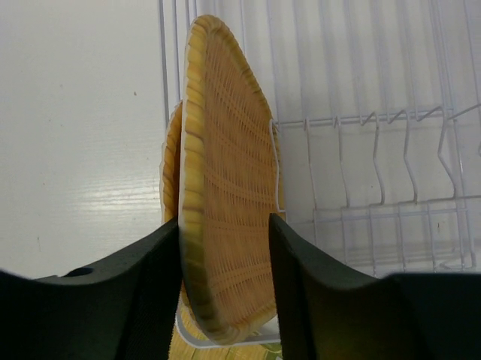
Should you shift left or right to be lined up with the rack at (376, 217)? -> It's right for the rack at (376, 217).
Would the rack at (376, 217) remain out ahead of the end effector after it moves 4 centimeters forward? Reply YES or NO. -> YES
